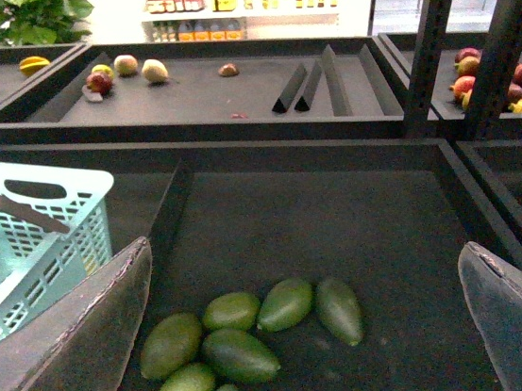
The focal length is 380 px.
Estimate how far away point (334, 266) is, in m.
0.616
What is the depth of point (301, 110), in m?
1.132
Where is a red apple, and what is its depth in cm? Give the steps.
Position in the image: (98, 82)
Opposite edges: (90, 74), (108, 92)
Size in pixels = sqrt((108 - 90)**2 + (92 - 74)**2) = 25 px
True size ~ 8.2 cm
Distance from the camera = focal length * true size / size in pixels = 380 * 8.2 / 25 = 124.6 cm
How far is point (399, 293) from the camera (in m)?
0.569
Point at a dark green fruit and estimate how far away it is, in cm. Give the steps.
Position in the image: (287, 303)
Opposite edges: (274, 330), (300, 279)
Size in pixels = sqrt((300 - 274)**2 + (330 - 279)**2) = 57 px
True size ~ 8.2 cm
Distance from the camera = focal length * true size / size in pixels = 380 * 8.2 / 57 = 54.7 cm
